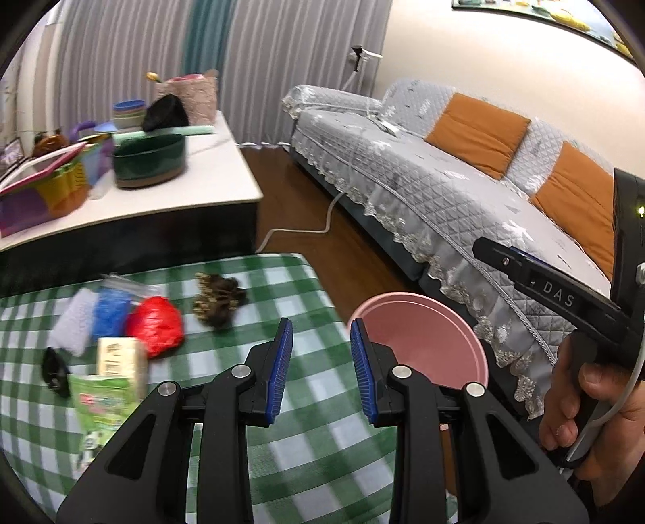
Prompt: Determine whether the spot at pixel 309,268 is located at a distance greater than 20 cm from the camera. (yes/no)
Response: yes

Prompt: Determine whether the spot at pixel 349,97 is located at a distance greater than 300 cm from the camera. (yes/no)
Response: no

Prompt: Determine whether the spot at pixel 323,281 is located at a distance greater than 60 cm from the camera. (yes/no)
Response: yes

Prompt: Determine whether the spot at pixel 146,270 is located at a distance greater than 40 cm from the camera. (yes/no)
Response: no

Prompt: Determine whether the spot at pixel 163,130 is located at a distance greater than 100 cm from the camera. (yes/no)
Response: no

Prompt: Determine whether the spot at pixel 336,189 is located at a distance greater than 50 cm from the camera. (yes/no)
Response: yes

